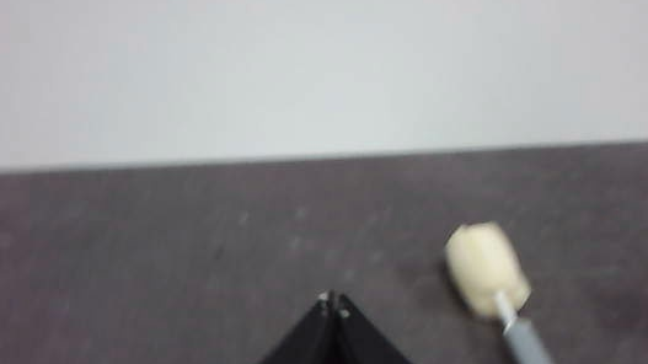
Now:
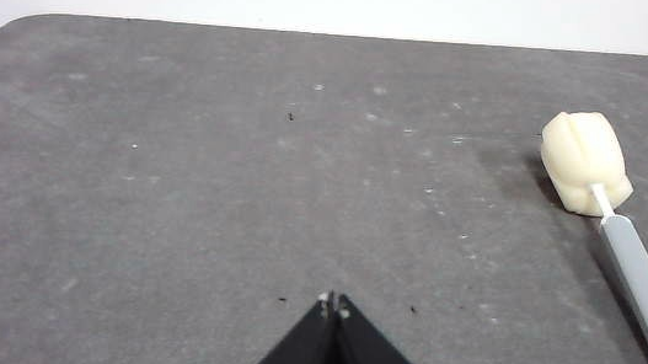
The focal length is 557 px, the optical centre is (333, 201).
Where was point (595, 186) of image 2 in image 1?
[498, 293]
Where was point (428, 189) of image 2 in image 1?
hidden
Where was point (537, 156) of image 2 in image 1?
[446, 268]
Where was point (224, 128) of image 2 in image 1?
[154, 277]
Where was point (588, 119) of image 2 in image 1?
[484, 230]
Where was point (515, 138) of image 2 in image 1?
[427, 248]
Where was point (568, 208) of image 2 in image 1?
[477, 318]
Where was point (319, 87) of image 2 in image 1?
[243, 219]
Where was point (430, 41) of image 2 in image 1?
[344, 156]
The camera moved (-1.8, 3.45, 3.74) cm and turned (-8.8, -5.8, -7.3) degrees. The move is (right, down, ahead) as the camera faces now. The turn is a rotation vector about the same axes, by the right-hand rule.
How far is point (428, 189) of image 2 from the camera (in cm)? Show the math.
In image 1: hidden, so can't triangulate
Depth by eye ≈ 42.5 cm
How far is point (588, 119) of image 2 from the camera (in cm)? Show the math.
In image 1: (484, 230)
Lens distortion: small
Corrected for the turn = (484, 230) rotated by (8.8, 5.8, 7.3) degrees = (547, 167)
Shift in y = 167 - 119 = 48 px
Pixels from centre = 167 - 201 = -34 px
Depth = (focal length * move down - pixels from centre * move ahead) / shift = (557 * 3.45 - (-34) * 3.74) / 48 = (1921.65 - (-127.16)) / 48 = 2048.81 / 48 = 42.7 cm
